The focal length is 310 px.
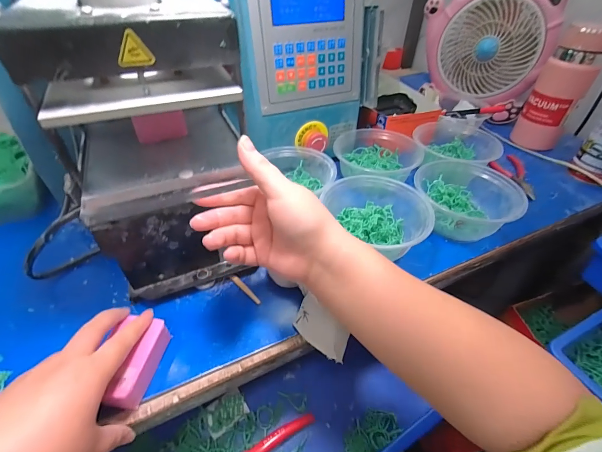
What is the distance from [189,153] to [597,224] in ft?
2.571

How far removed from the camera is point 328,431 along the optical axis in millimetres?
378

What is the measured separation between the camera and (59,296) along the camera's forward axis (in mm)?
350

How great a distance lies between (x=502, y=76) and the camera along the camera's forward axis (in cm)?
63.0

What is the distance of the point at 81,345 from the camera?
0.242 m

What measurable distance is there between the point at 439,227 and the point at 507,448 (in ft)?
0.852

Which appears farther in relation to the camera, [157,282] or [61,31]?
[157,282]

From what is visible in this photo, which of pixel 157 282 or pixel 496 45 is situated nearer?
pixel 157 282

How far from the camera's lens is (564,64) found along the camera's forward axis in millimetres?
517

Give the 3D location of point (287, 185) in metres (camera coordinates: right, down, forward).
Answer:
(-0.010, -0.030, 0.231)

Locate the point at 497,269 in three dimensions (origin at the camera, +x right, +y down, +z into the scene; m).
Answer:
(0.567, 0.126, 0.882)

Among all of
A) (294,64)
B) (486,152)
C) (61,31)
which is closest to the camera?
(61,31)

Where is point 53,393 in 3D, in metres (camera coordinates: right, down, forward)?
(-0.161, 0.109, 0.199)

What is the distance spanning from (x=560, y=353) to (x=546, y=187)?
25.9cm

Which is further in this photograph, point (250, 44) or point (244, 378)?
point (250, 44)

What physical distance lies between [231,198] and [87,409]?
0.595 ft

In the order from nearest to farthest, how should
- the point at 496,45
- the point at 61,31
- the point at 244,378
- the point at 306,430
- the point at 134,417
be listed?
the point at 61,31
the point at 134,417
the point at 244,378
the point at 306,430
the point at 496,45

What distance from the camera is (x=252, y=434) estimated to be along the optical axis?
372 mm

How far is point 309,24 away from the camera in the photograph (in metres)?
0.406

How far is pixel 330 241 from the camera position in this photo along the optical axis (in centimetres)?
22.2

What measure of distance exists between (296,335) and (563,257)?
0.712 metres

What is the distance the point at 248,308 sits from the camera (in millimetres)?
338

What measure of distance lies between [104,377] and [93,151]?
0.652ft
